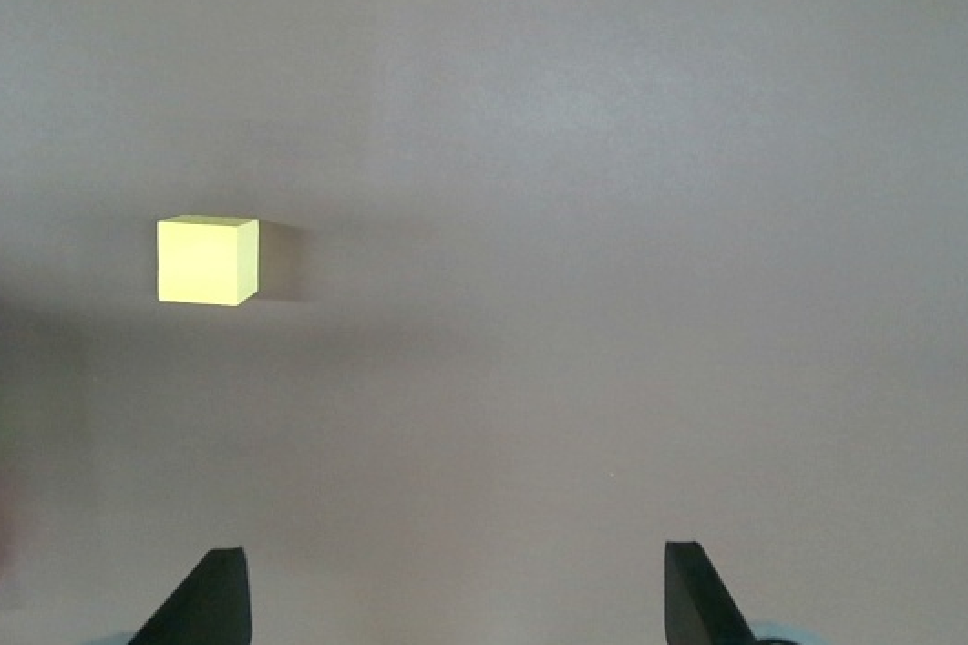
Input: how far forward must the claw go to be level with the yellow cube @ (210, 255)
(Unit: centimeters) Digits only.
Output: 38.5
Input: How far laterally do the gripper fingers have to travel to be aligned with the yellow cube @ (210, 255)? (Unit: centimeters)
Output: 21.0 to the left
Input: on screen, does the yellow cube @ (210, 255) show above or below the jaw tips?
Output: above
